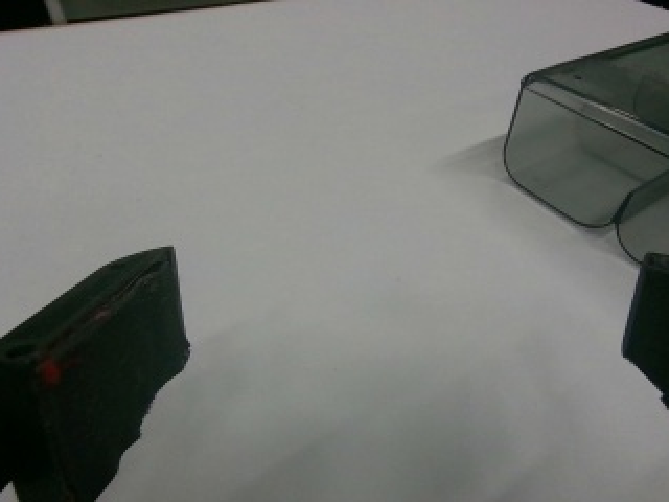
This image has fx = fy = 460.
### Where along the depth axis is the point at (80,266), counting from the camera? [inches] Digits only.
7

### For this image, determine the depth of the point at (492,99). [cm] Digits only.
28

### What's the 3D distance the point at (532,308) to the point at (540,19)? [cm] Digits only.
37

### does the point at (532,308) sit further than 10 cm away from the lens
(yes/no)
yes

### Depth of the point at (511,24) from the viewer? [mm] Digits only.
397

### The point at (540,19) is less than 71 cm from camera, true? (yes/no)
yes

